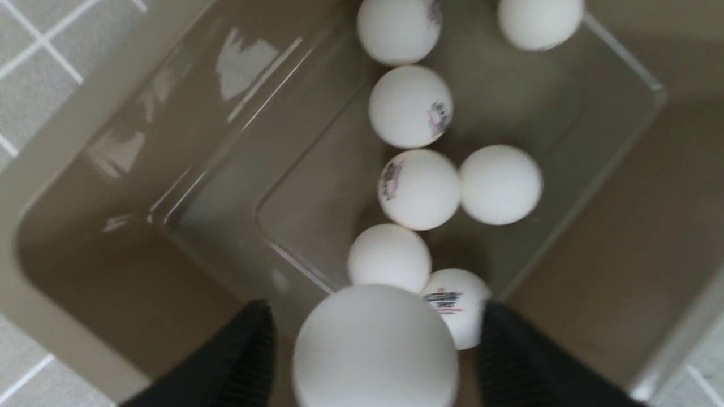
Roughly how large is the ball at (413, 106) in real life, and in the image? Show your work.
Physical size ≈ 4.1 cm
Opposite edges: (369, 111), (452, 102)
Size in pixels = √((452 − 369)² + (111 − 102)²) = 83 px
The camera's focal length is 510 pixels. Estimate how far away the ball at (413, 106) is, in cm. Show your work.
Depth = focal length × physical size ÷ size in pixels = 510 × 4.1 ÷ 83 = 25.2 cm
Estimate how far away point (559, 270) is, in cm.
26.1
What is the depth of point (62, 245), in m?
0.184
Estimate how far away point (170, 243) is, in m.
0.255
